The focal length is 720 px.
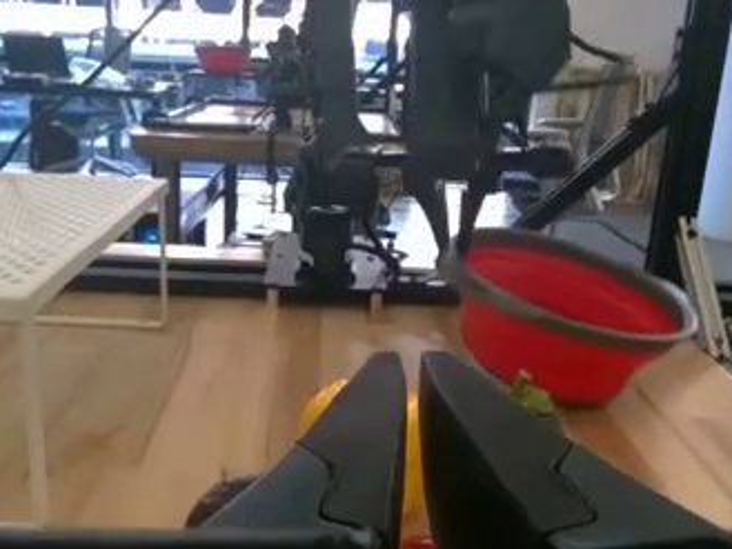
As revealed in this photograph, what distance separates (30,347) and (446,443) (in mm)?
313

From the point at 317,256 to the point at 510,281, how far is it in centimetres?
21.1

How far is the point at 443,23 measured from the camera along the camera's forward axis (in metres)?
0.49

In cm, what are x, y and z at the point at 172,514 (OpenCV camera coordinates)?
(-10.9, 13.5, 40.5)

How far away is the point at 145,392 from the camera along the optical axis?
0.54 meters

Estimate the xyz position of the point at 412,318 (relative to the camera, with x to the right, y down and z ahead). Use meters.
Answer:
(0.046, 0.044, 0.721)

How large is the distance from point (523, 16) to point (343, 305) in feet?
1.24

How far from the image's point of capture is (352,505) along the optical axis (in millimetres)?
61

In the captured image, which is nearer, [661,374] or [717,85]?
[661,374]

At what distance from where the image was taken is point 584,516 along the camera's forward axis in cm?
6.0

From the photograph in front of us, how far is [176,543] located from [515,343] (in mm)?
519

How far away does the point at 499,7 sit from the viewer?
1.478ft

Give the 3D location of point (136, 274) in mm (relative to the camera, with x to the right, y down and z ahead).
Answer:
(-242, 0, 756)

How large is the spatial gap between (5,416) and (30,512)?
0.387ft

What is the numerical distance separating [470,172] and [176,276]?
374 millimetres

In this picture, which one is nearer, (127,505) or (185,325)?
(127,505)

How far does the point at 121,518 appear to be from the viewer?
15.67 inches

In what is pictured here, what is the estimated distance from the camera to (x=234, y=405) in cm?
53.0

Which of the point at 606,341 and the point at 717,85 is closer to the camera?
the point at 606,341

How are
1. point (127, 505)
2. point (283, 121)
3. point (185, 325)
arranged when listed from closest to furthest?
point (127, 505) < point (185, 325) < point (283, 121)

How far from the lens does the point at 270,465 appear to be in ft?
1.51

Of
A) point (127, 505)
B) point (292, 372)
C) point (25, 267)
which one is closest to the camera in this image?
point (25, 267)

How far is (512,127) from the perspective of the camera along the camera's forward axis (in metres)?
0.53
